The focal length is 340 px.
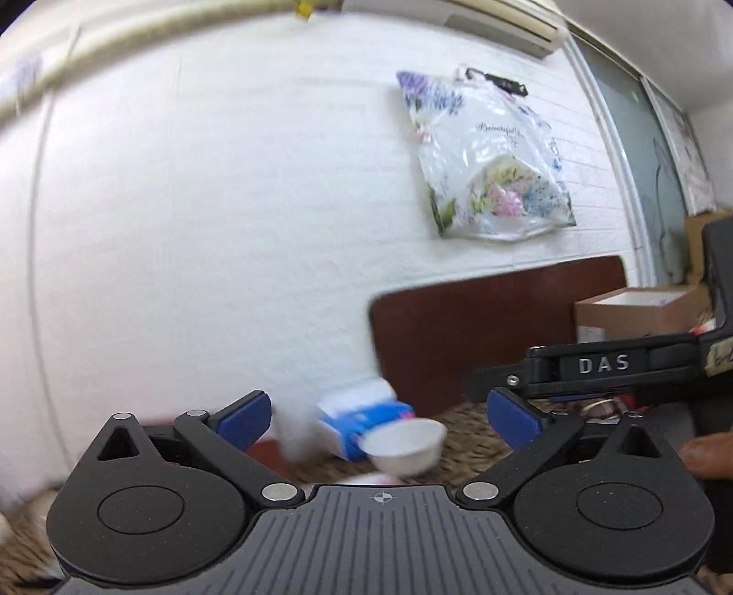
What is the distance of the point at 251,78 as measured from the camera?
1.790 feet

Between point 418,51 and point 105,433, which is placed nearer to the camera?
point 105,433

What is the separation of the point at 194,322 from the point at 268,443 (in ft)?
0.872

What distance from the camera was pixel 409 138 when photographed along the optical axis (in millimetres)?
662

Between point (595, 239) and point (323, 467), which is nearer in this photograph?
point (323, 467)

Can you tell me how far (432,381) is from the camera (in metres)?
0.629

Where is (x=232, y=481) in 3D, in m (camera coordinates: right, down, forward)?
(-0.032, 0.037, 0.062)

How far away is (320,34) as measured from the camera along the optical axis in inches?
23.64

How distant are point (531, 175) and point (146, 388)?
34.64 inches

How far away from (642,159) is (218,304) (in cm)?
176.9

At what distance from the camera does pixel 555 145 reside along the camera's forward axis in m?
0.777

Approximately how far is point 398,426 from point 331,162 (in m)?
0.480

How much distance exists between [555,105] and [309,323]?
103.8 cm

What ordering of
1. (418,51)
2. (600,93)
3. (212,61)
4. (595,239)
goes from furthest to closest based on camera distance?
1. (600,93)
2. (595,239)
3. (418,51)
4. (212,61)

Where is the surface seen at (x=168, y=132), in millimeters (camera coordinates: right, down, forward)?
(-401, -336, 488)

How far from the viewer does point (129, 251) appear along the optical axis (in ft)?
1.520

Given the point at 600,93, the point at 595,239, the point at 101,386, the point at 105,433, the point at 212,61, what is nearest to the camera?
the point at 105,433

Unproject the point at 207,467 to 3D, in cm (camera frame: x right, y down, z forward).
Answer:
(-4.3, 3.9, 7.0)

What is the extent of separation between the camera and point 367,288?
61.4 cm

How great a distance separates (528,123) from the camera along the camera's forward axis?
742 millimetres

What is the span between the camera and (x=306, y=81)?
58.7 centimetres

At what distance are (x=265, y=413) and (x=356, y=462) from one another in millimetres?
387
